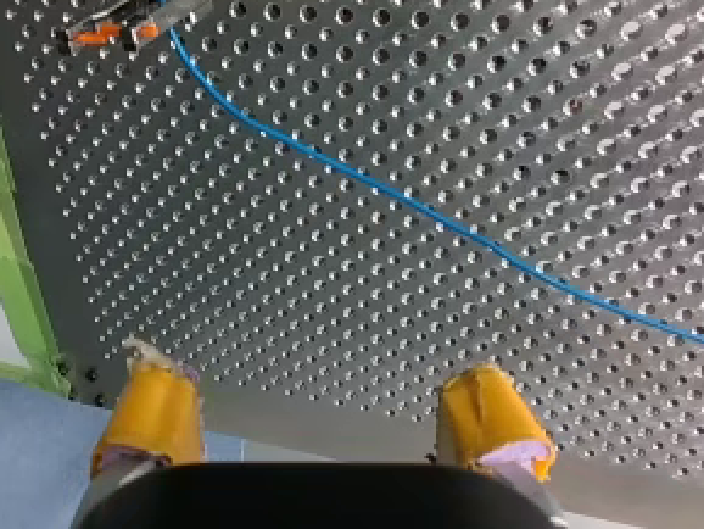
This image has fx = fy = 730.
> Which is the far one, the small orange-marked metal fixture at (125, 28) or the perforated table at (425, 74)? Reply in plain English.
The perforated table is more distant.
> Range to the spot at pixel (15, 259) in centimetres? No need to be exact. Reply in plain English.
It's roughly 56 cm from the lens.
> How far is the spot at pixel (327, 288) from me, looking through this camera in centimetres? No need to be exact. Reply in plain English.
It's roughly 50 cm from the lens.
> What's the distance to the spot at pixel (517, 181) from the camera position in centimetres? No need to be exact. Reply in plain English.
Somewhere near 42 cm.
> Tell me how far into the scene the spot at pixel (110, 381) sits, measured from the camera. Report lengths in centimetres. No need to be exact. Reply in plain English.
62 cm.
> Give me the range from the camera to the spot at pixel (654, 193). Report lengths in centimetres. No need to be exact. Reply in plain English.
Somewhere near 40 cm.
> I want to know how far the spot at pixel (632, 184) is from the camera. Report lengths in centimetres. No need to be exact. Reply in plain English.
It's roughly 40 cm from the lens.
> how far between the perforated table at (425, 74) and the small orange-marked metal fixture at (125, 28)
Report lengths in centimetres. No need to be exact. Reply in plain English.
approx 19 cm
